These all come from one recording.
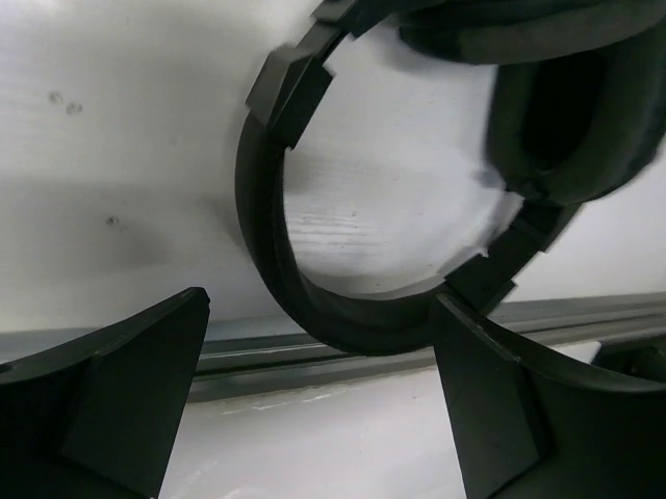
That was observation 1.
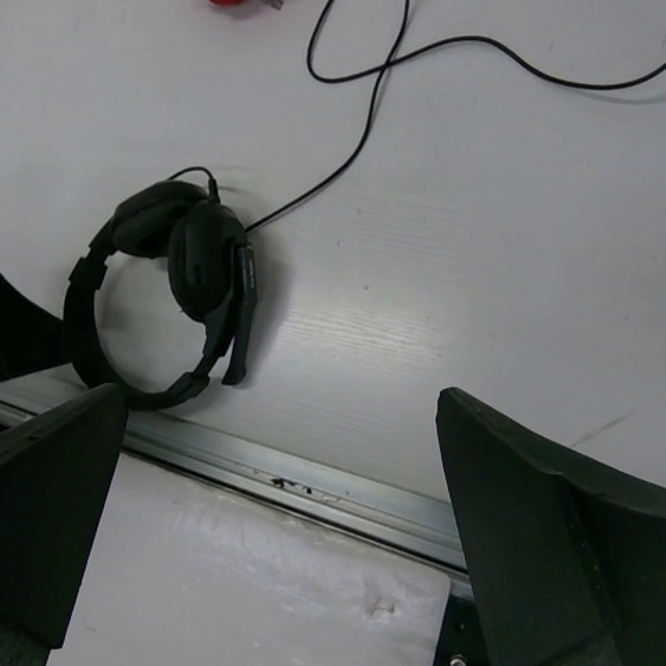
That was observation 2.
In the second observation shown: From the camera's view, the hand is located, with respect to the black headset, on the right.
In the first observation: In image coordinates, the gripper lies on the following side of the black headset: left.
